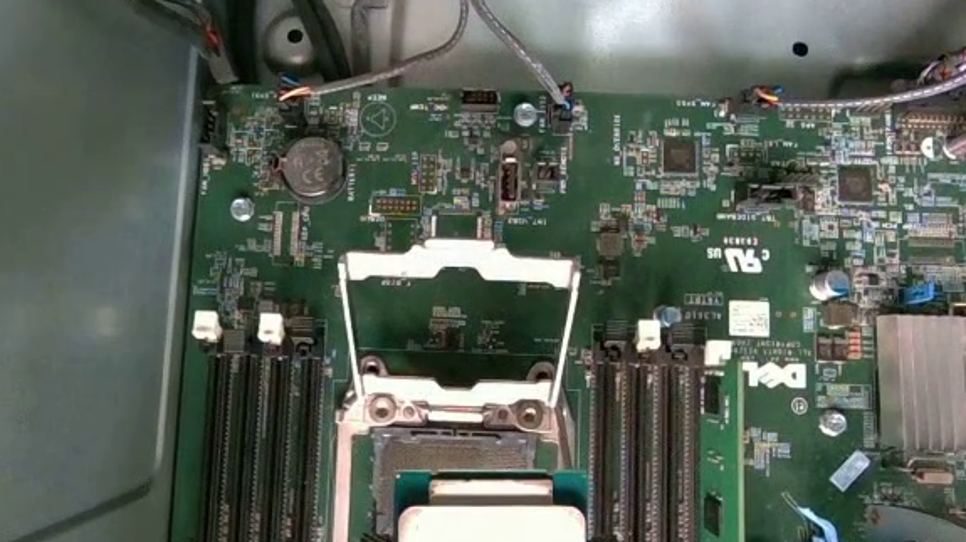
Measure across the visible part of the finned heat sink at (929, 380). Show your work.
Actual size ≈ 4.2 cm
Opposite edges: (929, 316), (929, 453)
Size in the image = 453 - 316 = 137 px
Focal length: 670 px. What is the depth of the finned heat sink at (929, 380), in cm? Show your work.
Depth = focal length × actual size / size in the image = 670 × 4.2 / 137 = 20.5 cm
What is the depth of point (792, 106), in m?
0.22
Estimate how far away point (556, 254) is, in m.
0.22
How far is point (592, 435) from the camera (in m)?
0.21
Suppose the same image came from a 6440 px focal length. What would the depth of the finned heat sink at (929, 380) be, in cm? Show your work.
Depth = focal length × actual size / size in the image = 6440 × 4.2 / 137 = 197.4 cm
